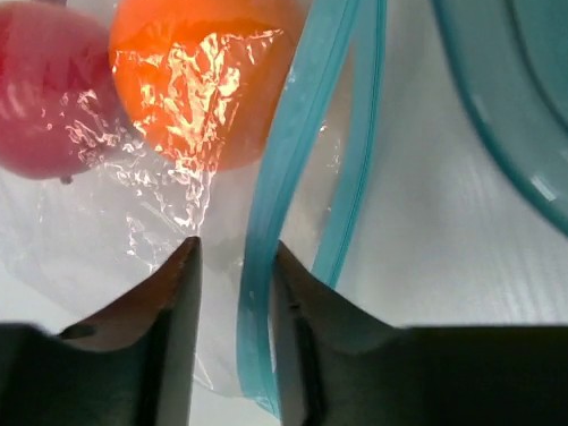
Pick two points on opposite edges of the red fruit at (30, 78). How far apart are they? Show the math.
True size ≈ 6.7 cm
Edges: (16, 1), (48, 177)
Apparent size = √((48 − 16)² + (177 − 1)²) = 179 px
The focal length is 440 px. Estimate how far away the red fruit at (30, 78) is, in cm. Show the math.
Distance = focal length × true size ÷ apparent size = 440 × 6.7 ÷ 179 = 16.5 cm
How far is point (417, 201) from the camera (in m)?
0.18
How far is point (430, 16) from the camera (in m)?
0.17
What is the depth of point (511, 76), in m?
0.09
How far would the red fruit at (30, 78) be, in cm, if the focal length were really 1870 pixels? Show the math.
Distance = focal length × true size ÷ apparent size = 1870 × 6.7 ÷ 179 = 70.0 cm
